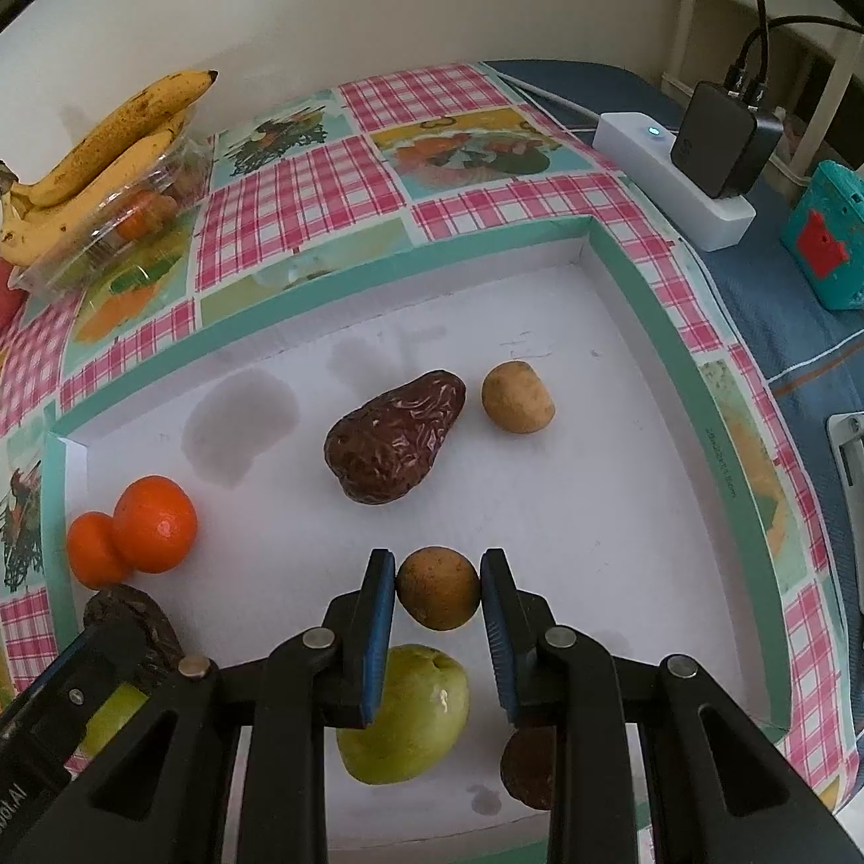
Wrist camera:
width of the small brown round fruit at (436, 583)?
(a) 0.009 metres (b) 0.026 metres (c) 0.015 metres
b
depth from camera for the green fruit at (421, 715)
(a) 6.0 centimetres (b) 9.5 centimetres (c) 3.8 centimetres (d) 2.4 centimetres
b
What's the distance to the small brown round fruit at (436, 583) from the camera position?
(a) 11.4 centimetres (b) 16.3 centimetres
a
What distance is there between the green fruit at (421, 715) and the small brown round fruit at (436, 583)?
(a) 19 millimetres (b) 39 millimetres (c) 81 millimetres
b
